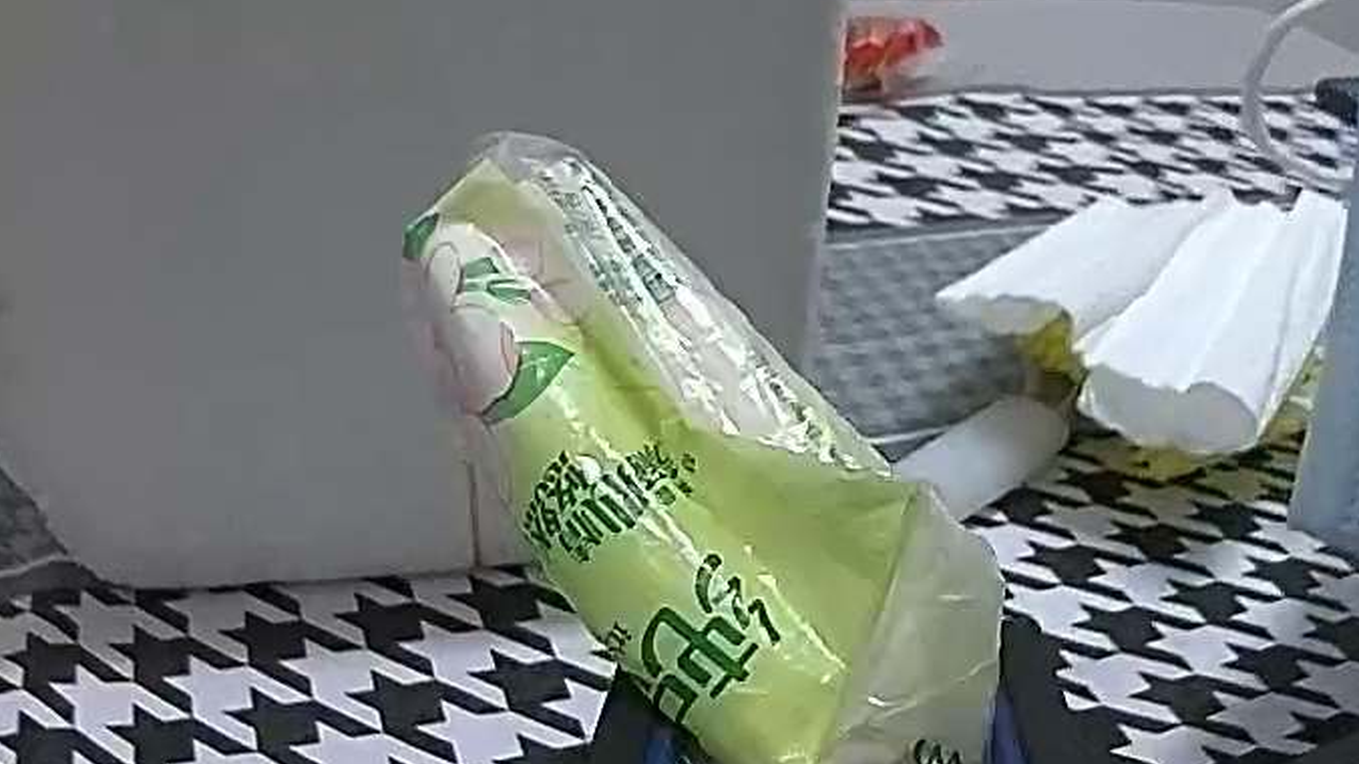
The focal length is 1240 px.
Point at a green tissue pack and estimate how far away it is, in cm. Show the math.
Location: (692, 499)
Opposite edges: (591, 634), (821, 394)
Span in the image = √((821 - 591)² + (634 - 394)²) = 332 px
Physical span ≈ 2.8 cm
Depth = focal length × physical span / span in the image = 1240 × 2.8 / 332 = 10.5 cm
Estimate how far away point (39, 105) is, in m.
0.162
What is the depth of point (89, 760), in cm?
17.8
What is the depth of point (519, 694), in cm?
21.0
